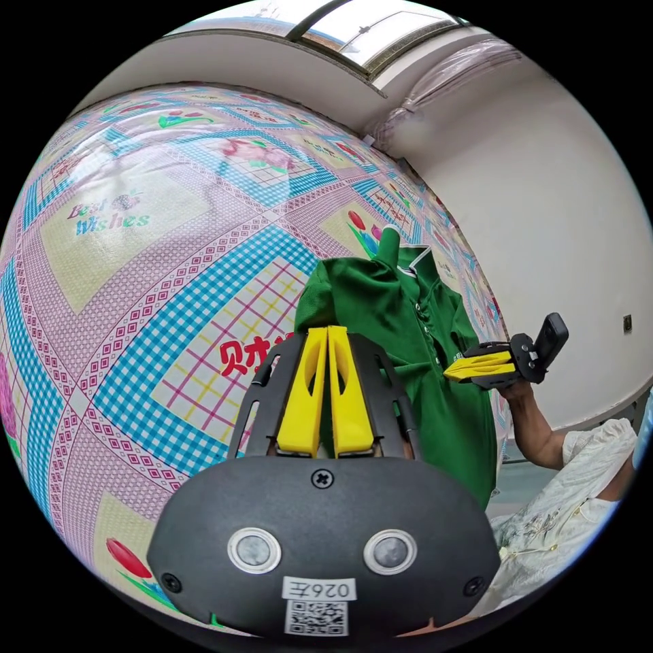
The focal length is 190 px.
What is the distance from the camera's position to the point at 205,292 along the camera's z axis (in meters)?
0.158

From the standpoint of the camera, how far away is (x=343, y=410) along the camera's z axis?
74 mm

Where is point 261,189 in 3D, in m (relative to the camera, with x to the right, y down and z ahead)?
(-0.106, -0.225, 0.241)

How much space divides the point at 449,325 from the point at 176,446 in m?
0.544

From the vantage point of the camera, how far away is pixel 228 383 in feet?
0.485

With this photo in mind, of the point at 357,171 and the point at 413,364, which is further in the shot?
the point at 357,171

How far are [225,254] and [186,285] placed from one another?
0.055 meters

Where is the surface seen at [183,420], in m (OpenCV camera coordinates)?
(-0.115, 0.069, 0.118)

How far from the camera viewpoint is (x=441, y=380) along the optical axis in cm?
31.8

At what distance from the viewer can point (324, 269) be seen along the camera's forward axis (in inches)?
9.13

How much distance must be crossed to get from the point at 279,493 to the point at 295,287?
0.660ft

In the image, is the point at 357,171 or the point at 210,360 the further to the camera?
the point at 357,171

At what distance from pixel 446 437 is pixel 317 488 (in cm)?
35.4

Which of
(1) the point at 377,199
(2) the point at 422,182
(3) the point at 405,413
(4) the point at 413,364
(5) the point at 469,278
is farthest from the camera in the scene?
(2) the point at 422,182

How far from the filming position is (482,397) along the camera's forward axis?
0.435 m

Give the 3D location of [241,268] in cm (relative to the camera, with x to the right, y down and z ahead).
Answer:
(-9.4, -6.9, 18.6)

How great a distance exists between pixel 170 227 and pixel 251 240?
100 mm

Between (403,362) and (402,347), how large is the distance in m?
0.029

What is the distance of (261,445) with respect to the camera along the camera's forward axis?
0.197ft

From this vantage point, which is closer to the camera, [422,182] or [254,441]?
[254,441]

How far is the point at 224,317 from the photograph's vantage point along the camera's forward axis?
0.162m

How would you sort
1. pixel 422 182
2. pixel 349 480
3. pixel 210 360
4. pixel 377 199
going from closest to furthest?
pixel 349 480 → pixel 210 360 → pixel 377 199 → pixel 422 182

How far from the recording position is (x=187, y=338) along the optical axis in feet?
0.455
